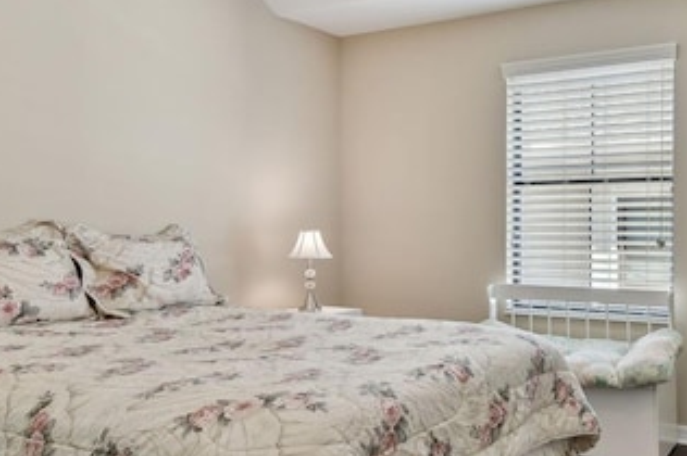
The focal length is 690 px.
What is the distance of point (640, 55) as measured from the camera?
3.64 metres

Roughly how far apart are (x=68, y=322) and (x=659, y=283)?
293 centimetres

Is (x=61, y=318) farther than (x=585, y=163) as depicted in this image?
No

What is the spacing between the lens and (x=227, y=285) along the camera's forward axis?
4.25 metres

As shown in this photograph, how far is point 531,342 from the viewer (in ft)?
8.19

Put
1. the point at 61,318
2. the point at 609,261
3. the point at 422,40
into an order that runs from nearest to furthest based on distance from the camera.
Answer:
1. the point at 61,318
2. the point at 609,261
3. the point at 422,40

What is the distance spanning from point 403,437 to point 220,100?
2.91 m

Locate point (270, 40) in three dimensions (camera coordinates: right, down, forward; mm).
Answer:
(-437, -1205, 4532)

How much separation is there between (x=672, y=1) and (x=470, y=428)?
284 centimetres

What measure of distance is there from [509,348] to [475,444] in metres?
0.46

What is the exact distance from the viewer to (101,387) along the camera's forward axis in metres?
1.97

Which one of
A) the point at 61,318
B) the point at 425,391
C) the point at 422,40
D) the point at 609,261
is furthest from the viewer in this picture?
the point at 422,40

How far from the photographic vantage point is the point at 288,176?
4655 millimetres

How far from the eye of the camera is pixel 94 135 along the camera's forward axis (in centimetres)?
362

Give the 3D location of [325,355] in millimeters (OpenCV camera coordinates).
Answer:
(-45, 404, 2255)

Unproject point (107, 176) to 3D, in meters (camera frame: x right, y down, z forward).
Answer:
(-1.13, -0.26, 3.67)

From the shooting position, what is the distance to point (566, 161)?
4.03m

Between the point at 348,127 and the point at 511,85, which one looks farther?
the point at 348,127

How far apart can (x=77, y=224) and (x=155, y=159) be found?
583 millimetres

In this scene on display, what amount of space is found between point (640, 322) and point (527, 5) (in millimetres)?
2044

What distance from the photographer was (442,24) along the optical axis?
4.54 m

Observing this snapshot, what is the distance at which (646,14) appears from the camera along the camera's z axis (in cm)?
366

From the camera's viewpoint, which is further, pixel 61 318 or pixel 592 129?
pixel 592 129
